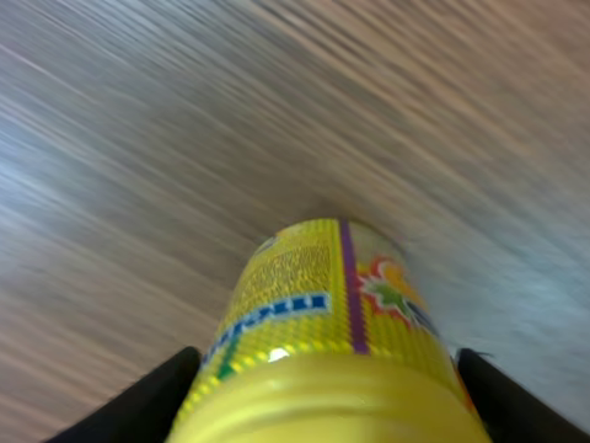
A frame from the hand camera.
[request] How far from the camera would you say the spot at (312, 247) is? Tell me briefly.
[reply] 4.2 inches or so.
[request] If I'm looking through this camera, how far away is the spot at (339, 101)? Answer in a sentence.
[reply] It's about 4.7 inches away.
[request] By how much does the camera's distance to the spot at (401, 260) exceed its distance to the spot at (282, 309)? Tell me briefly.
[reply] Something like 1.9 inches.
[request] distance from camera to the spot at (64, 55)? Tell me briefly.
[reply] Estimated at 4.8 inches.
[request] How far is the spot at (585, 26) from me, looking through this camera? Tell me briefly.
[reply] Around 4.2 inches.
